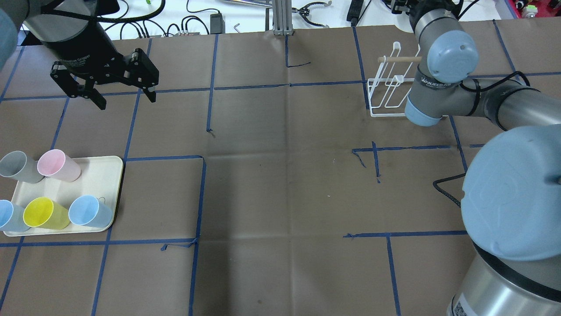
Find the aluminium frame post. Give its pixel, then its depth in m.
(282, 9), 0.970 m
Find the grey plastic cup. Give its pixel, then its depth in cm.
(14, 165), 86.0 cm
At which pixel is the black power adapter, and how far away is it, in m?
(217, 24), 1.205 m
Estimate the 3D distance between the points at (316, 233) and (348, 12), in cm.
88.6
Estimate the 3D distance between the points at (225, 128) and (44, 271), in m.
0.60
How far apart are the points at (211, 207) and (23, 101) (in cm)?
77.0
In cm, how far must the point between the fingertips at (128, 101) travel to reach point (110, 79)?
8.2
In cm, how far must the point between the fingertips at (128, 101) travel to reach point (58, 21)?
19.9
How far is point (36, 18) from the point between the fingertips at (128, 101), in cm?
21.0
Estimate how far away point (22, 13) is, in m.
0.30
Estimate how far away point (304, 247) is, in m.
0.77
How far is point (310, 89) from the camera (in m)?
0.97
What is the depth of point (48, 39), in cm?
38.4
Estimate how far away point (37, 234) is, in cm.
82.7
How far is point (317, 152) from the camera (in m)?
0.88
